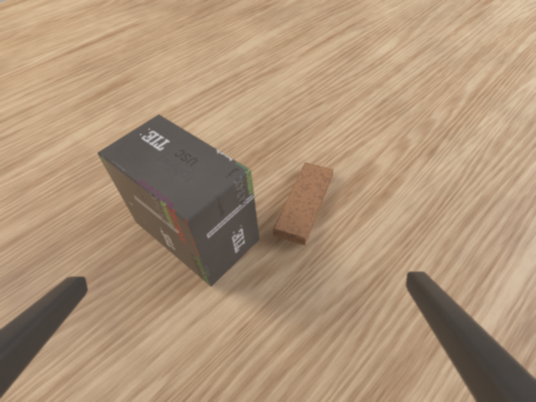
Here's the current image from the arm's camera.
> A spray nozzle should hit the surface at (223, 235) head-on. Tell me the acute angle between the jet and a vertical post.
90°.
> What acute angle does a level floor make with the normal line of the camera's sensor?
50°.
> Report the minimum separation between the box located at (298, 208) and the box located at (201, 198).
0.010 m.
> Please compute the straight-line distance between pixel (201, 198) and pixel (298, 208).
0.087 m.
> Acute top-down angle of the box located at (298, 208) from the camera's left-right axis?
68°.
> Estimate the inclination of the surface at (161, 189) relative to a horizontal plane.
0°.
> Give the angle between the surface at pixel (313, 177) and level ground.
0°.
